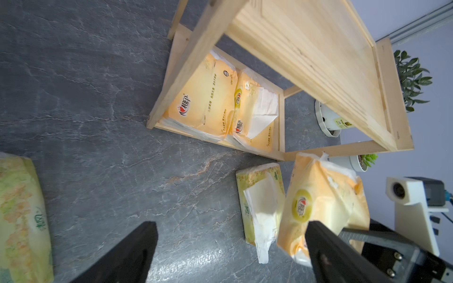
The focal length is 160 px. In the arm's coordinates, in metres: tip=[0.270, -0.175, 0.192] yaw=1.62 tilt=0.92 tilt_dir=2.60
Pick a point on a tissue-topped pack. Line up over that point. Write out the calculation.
Tissue-topped pack: pixel (254, 110)
Spot straight below the gripper: (158, 202)
Offset right in the picture ≈ 0.139 m
Offset up in the picture ≈ 0.148 m
Picture right, in the arm's axes = (cos(yaw), sin(yaw)) = (cos(1.62), sin(1.62)) = (-0.049, 0.999)
Picture up, in the arm's axes = (-sin(yaw), cos(yaw)) = (-0.999, -0.049)
Move = offset right × picture right + offset up × picture up = 0.139 × (-0.049, 0.999) + 0.148 × (-0.999, -0.049) = (-0.155, 0.132) m
Goal = tip + move = (0.270, -0.175) + (-0.155, 0.132) = (0.115, -0.043) m
Length of the move = √((-0.155)² + 0.132²) = 0.204 m
Already lined up (within 0.02 m)? 0.204 ≥ 0.02, so no
